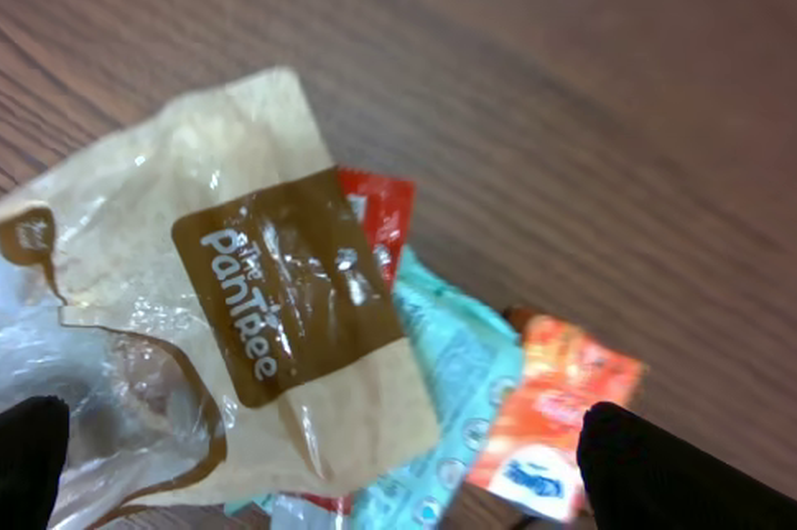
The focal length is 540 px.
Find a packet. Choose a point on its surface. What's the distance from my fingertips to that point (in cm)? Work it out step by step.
Where the fingertips would meet: pixel (325, 427), depth ≈ 9.5 cm
Packet: pixel (578, 374), depth ≈ 21.5 cm
Forward = object depth - fingertip depth = 21.5 - 9.5 = 12.0 cm
Right of the fingertips ≈ 10.2 cm
Down from the fingertips ≈ 2.3 cm
Straight-line distance = sqrt(forward^2 + right^2 + down^2) = sqrt(12.0^2 + 10.2^2 + 2.3^2) = 15.9 cm
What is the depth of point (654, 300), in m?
0.245
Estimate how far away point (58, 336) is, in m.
0.187
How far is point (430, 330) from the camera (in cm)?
20.1
